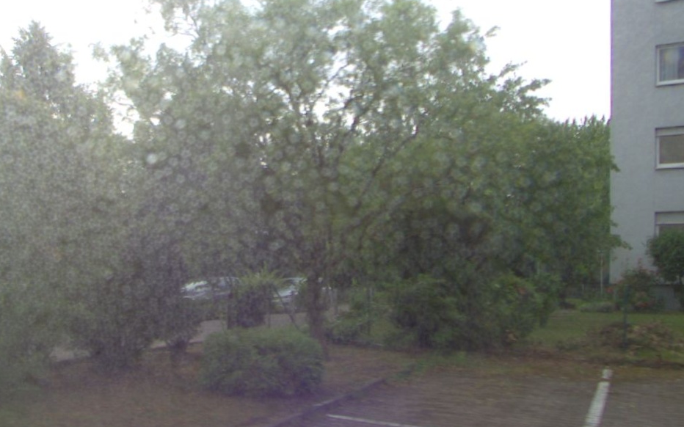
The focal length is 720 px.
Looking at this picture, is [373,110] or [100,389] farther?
[373,110]

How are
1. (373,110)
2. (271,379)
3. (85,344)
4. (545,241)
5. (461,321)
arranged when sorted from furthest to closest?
1. (545,241)
2. (461,321)
3. (85,344)
4. (373,110)
5. (271,379)

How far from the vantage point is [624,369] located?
11854 millimetres

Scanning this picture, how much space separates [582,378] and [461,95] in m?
4.50

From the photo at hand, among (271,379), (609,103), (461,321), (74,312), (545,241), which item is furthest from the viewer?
(609,103)

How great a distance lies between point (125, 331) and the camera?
9.70 meters

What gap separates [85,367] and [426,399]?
16.3 ft

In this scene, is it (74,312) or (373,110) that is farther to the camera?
(373,110)

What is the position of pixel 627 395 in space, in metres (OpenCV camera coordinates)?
(3.54, 2.24, 9.80)

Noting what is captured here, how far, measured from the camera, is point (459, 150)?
36.1 ft

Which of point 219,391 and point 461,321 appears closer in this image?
point 219,391

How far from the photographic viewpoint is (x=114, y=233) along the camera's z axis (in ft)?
13.9

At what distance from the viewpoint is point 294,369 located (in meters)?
8.21

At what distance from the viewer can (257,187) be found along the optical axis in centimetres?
976

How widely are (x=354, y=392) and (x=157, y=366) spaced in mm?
3464

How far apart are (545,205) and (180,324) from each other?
1215 cm

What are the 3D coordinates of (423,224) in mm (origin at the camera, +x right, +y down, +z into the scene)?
(1357, 209, 13113)

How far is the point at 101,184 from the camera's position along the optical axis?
4.28 meters

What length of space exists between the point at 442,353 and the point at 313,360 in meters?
4.94

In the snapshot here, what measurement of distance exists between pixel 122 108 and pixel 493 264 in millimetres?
7304

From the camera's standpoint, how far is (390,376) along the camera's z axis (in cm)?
999

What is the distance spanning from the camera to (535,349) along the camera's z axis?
13.1 meters

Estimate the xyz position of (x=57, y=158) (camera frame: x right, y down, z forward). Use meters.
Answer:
(-1.57, -0.30, 3.82)
